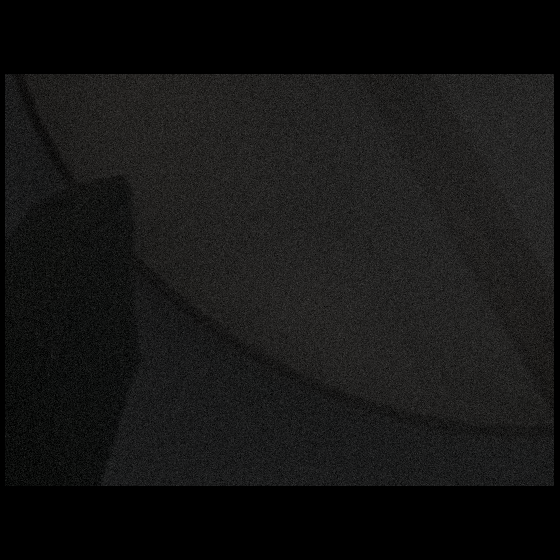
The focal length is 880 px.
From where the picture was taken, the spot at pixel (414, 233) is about eighteen centimetres away.
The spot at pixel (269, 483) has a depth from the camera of sixteen centimetres.
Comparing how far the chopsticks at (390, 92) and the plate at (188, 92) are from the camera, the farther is the plate.
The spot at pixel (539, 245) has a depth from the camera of eighteen centimetres.
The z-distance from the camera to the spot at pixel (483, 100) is nineteen centimetres.
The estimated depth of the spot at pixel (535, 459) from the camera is seventeen centimetres.
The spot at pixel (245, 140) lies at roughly eighteen centimetres from the camera.
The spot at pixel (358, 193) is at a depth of eighteen centimetres.
